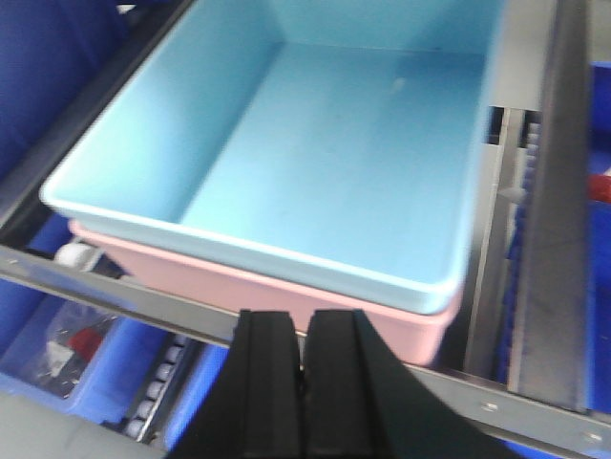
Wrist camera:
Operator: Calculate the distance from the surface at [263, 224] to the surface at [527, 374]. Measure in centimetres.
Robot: Roughly 21.6 centimetres.
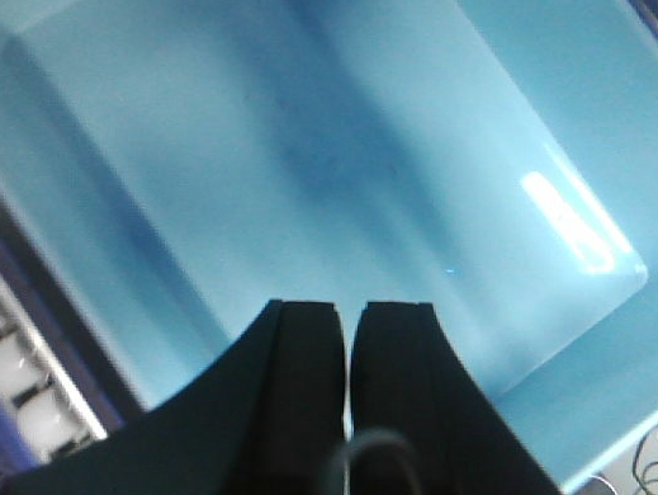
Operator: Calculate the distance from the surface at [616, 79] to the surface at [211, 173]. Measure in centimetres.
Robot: Roughly 19.1 centimetres.
